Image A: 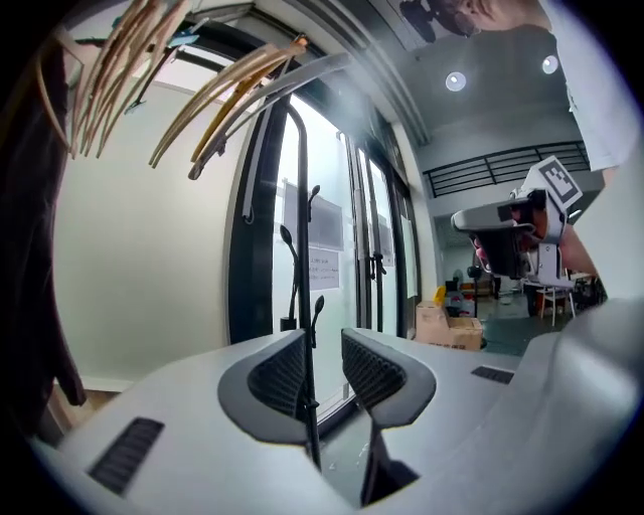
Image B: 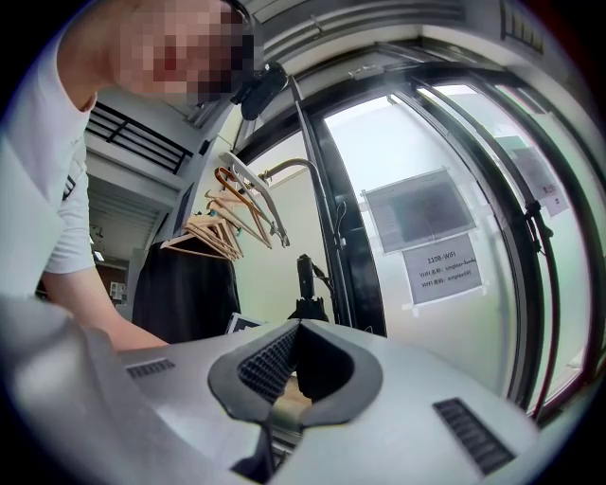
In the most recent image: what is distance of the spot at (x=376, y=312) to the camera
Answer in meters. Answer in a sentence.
The distance from the camera to the spot at (x=376, y=312) is 0.48m.
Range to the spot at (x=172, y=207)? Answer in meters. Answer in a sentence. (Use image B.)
The picture puts the spot at (x=172, y=207) at a depth of 1.49m.
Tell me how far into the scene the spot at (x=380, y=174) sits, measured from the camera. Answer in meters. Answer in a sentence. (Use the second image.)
The camera sees the spot at (x=380, y=174) at a depth of 0.60m.
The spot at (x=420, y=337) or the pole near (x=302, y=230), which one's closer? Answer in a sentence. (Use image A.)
Of the two, the pole near (x=302, y=230) and the spot at (x=420, y=337), the one nearest the camera is the pole near (x=302, y=230).
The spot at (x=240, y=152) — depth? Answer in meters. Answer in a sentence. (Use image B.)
By my estimate, the spot at (x=240, y=152) is 1.27m from the camera.
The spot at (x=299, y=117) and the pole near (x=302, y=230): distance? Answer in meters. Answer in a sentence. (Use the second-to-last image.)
The Euclidean distance from the spot at (x=299, y=117) to the pole near (x=302, y=230) measures 0.34m.
